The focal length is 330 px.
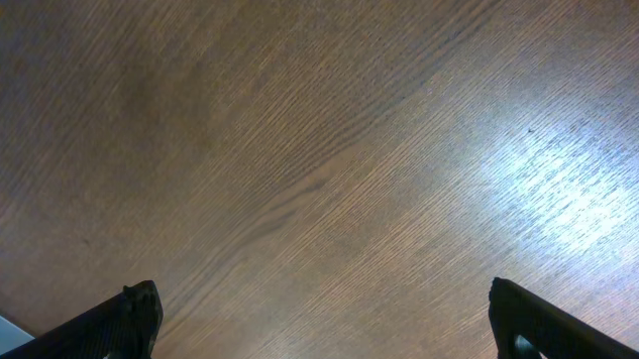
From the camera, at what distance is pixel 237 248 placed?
0.926 ft

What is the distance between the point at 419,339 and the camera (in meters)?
0.302

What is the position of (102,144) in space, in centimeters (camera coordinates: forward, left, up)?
(26.1, 17.5, 2.8)

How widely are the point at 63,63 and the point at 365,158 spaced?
0.242 metres

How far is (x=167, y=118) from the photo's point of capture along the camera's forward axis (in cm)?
25.3

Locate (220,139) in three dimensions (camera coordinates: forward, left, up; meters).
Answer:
(0.257, 0.078, 0.031)

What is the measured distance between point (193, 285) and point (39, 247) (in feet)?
0.464

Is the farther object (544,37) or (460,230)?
(460,230)

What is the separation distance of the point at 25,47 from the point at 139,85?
88mm

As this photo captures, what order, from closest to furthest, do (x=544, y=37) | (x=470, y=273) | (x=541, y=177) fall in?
1. (x=544, y=37)
2. (x=541, y=177)
3. (x=470, y=273)

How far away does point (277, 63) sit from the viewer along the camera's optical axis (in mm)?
239

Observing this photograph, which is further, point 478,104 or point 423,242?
point 423,242

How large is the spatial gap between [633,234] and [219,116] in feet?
1.136

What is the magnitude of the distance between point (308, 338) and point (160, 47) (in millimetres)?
276

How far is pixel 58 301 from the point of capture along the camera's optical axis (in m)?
0.304

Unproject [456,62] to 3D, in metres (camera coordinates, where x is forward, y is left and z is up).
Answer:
(0.235, -0.099, 0.085)

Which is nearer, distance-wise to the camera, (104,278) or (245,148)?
(245,148)

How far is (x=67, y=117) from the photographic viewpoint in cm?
25.6

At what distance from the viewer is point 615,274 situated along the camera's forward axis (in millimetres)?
277

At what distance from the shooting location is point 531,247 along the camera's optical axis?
0.273 metres

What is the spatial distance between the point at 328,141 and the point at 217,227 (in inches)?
4.70

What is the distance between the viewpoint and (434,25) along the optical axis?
0.229m

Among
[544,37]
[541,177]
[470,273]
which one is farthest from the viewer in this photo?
[470,273]
